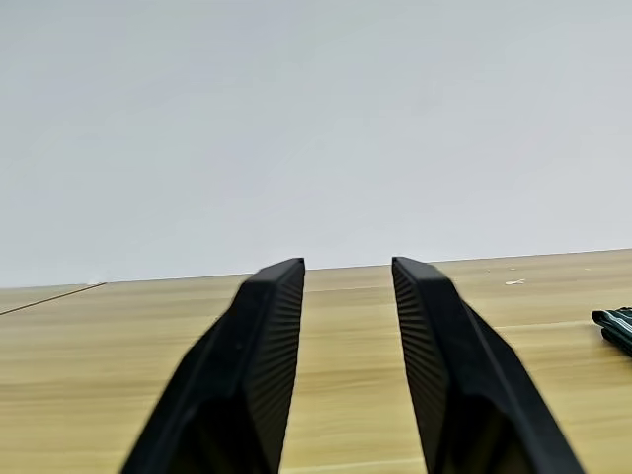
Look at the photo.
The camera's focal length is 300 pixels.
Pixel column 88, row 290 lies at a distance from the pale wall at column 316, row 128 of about 57.7 cm.
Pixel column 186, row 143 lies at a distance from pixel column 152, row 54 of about 15.6 cm.
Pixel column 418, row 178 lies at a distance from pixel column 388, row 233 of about 12.0 cm.
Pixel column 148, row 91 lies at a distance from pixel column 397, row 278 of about 63.8 cm.
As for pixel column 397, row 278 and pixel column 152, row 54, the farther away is pixel column 152, row 54.
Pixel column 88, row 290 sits 62.8 cm from the camera.
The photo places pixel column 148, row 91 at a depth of 54.0 cm.
